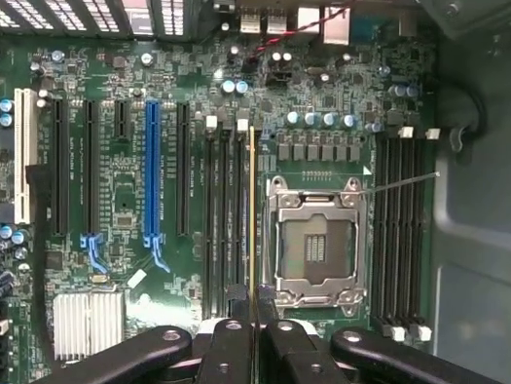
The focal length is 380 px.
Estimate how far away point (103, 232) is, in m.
0.262
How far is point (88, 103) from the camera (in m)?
0.247
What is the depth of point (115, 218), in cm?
26.2
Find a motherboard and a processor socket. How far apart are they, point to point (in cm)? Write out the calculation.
Motherboard: pixel (211, 165), depth ~ 26.5 cm
Processor socket: pixel (315, 228), depth ~ 27.4 cm
Offset in the image plane ~ 8.7 cm
Depth offset = 27.4 - 26.5 = 0.9 cm
Distance = sqrt(offset in the image plane**2 + depth offset**2) = sqrt(8.7**2 + 0.9**2) = 8.7 cm
